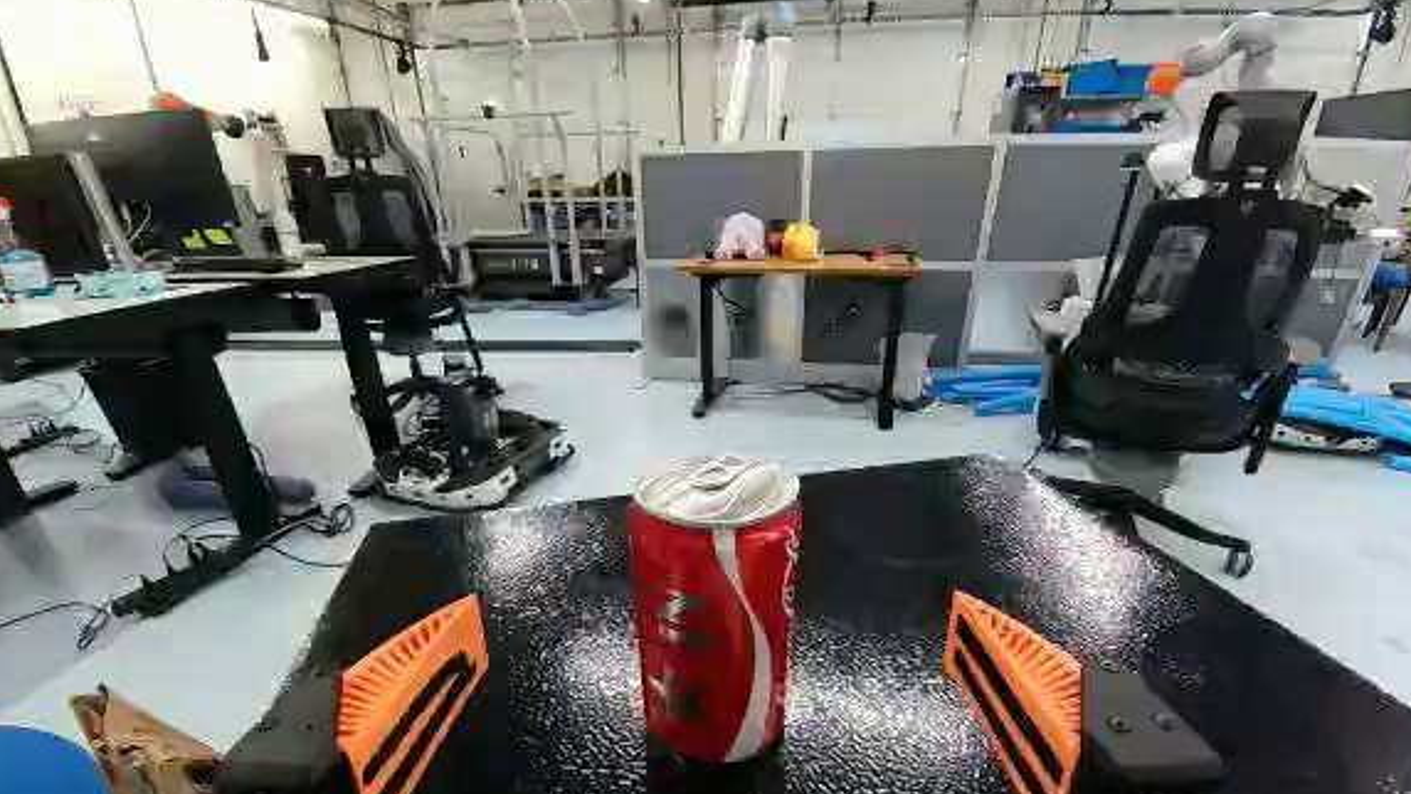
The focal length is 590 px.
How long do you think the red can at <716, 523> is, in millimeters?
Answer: 111 mm
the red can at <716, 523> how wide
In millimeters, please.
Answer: 52 mm
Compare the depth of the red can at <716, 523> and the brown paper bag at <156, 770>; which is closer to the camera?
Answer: The red can
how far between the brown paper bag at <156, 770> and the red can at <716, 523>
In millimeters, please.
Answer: 1062 mm
